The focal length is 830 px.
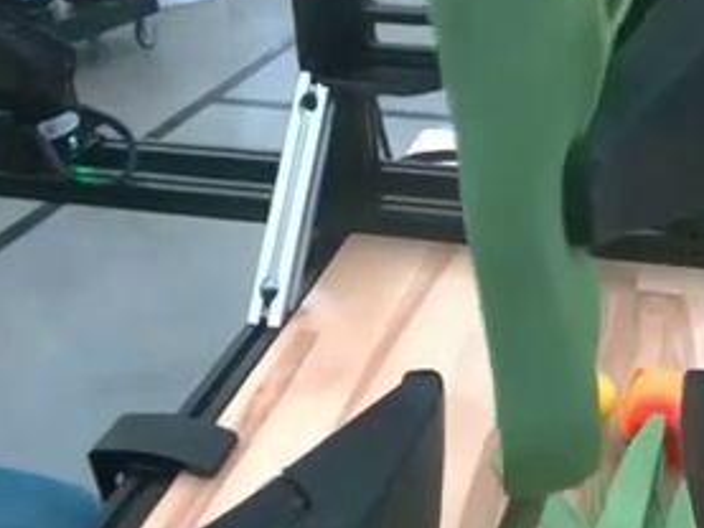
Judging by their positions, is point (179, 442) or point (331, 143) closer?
point (179, 442)

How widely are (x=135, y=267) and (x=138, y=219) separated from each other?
0.261 metres

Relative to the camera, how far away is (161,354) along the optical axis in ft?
6.099

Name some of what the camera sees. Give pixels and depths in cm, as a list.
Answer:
- hanging stem (522, 283): 8.1 cm

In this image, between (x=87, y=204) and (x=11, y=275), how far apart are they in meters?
1.707

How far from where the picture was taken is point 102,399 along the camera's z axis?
1743mm

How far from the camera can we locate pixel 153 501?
0.362 metres

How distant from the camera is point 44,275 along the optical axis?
2.179 metres

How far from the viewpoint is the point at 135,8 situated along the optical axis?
3648 mm

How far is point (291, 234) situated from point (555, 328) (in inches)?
15.74

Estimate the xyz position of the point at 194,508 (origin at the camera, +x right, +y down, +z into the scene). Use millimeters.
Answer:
(-64, 102, 357)

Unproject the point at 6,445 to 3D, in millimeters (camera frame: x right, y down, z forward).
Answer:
(-632, 338, 1655)

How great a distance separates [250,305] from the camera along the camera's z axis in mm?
473

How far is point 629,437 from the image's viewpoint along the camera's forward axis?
13.27 inches

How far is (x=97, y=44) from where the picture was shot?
12.621 ft

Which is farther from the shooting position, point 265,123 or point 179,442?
point 265,123

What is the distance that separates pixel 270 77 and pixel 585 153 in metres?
3.326

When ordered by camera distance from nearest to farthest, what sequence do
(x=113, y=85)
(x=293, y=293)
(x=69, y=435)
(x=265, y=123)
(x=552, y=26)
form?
(x=552, y=26)
(x=293, y=293)
(x=69, y=435)
(x=265, y=123)
(x=113, y=85)
